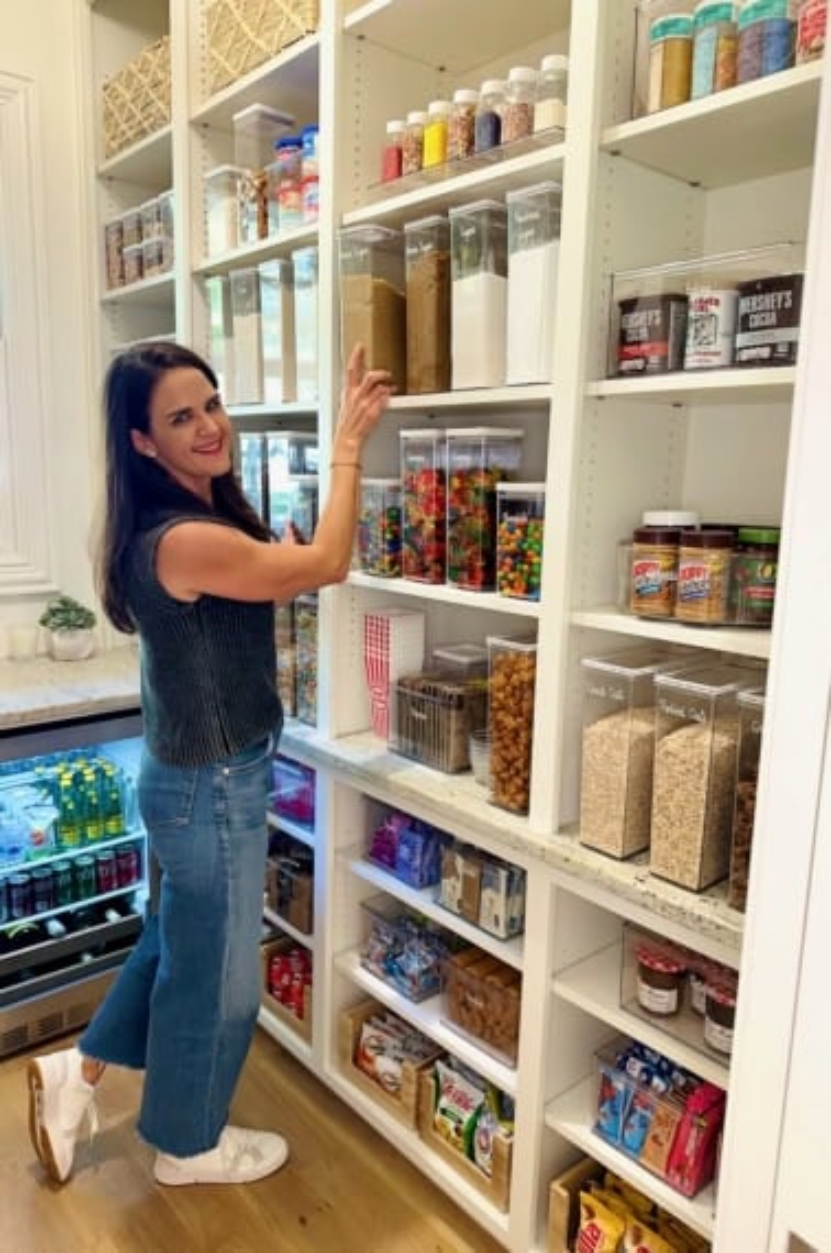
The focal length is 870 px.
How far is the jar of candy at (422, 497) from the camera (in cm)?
168.8
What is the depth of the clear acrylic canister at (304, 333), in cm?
186.6
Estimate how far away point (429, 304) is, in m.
1.601
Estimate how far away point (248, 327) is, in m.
2.041
